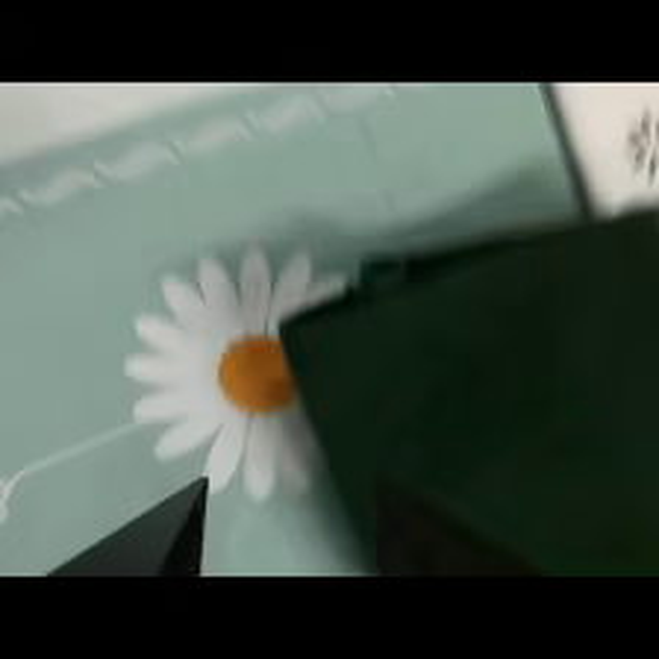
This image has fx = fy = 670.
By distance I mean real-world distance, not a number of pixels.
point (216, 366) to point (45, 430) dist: 87 millimetres.
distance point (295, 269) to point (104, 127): 111 millimetres.
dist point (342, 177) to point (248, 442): 140 millimetres.
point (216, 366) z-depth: 329 millimetres.
